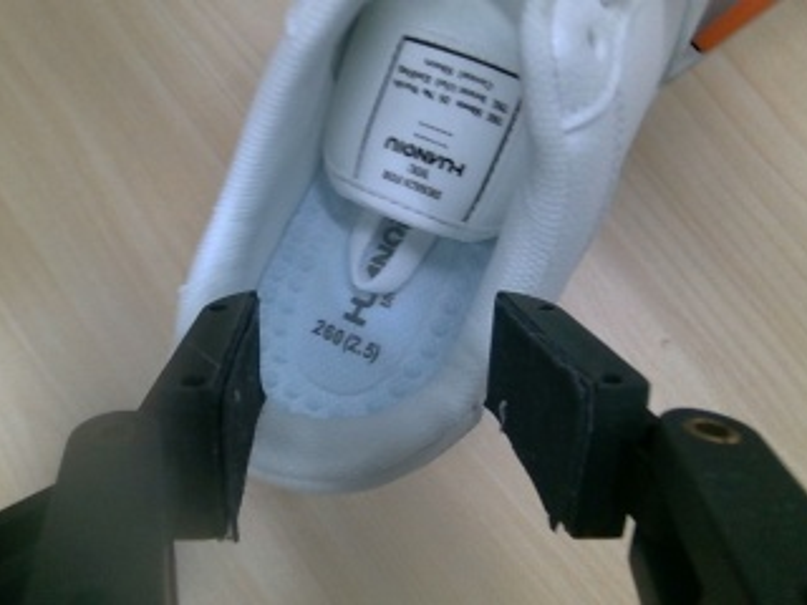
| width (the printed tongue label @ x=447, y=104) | 3.6 cm |
